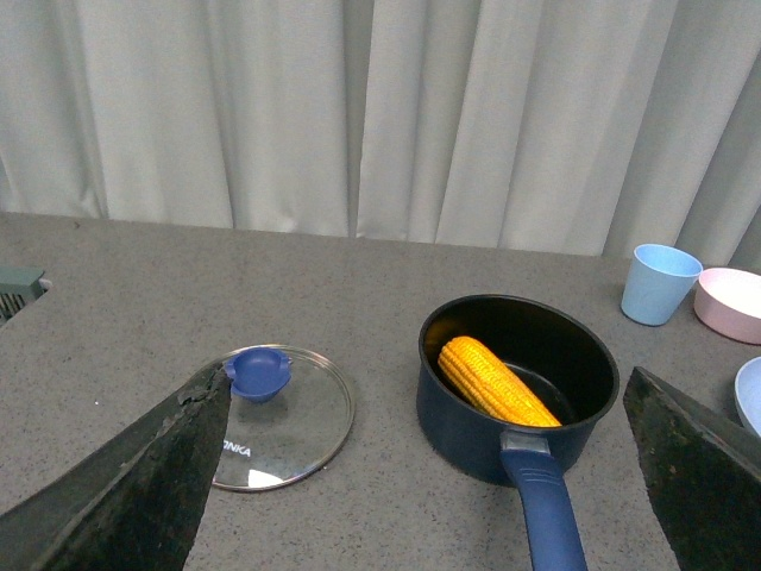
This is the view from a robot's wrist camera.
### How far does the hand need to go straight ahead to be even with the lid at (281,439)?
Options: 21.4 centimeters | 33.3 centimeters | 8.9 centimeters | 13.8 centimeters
21.4 centimeters

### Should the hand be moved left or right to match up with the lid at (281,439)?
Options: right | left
left

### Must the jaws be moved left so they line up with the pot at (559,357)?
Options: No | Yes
No

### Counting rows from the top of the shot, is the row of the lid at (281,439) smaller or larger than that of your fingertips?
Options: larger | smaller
larger

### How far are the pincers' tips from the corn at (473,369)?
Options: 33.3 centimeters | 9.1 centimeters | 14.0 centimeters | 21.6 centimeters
33.3 centimeters

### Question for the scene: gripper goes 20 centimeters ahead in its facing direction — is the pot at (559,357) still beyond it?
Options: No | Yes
Yes

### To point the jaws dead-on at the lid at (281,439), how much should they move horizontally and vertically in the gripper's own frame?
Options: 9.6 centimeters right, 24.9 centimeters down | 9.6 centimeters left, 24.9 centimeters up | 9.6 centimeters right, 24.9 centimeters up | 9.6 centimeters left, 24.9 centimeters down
9.6 centimeters left, 24.9 centimeters down

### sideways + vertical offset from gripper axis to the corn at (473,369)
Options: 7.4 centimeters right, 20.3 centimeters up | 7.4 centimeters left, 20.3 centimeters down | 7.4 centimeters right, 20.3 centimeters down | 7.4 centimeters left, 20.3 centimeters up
7.4 centimeters right, 20.3 centimeters down

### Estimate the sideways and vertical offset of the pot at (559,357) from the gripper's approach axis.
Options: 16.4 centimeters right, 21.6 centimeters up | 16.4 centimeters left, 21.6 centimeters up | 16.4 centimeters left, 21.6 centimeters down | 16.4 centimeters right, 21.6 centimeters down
16.4 centimeters right, 21.6 centimeters down

